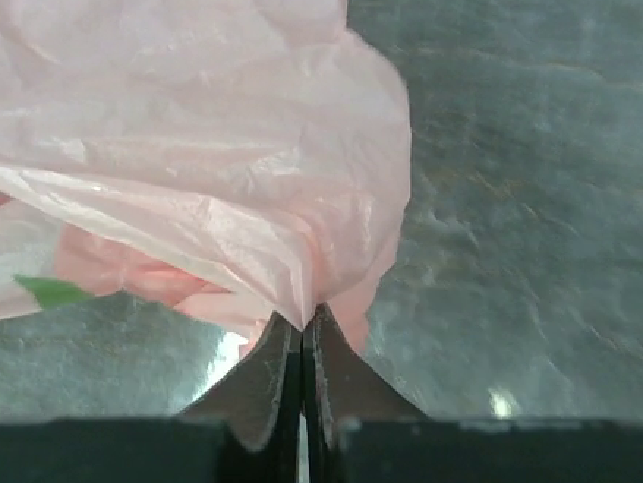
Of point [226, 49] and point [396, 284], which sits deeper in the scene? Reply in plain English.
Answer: I think point [396, 284].
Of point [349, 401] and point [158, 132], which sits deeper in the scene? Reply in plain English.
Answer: I think point [158, 132].
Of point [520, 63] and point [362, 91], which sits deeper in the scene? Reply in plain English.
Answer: I think point [520, 63].
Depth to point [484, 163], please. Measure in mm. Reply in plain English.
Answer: I'd estimate 293 mm.
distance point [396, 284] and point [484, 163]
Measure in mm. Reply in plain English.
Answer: 77 mm or so.
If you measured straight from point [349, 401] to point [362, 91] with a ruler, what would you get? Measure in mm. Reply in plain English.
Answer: Best guess: 109 mm.
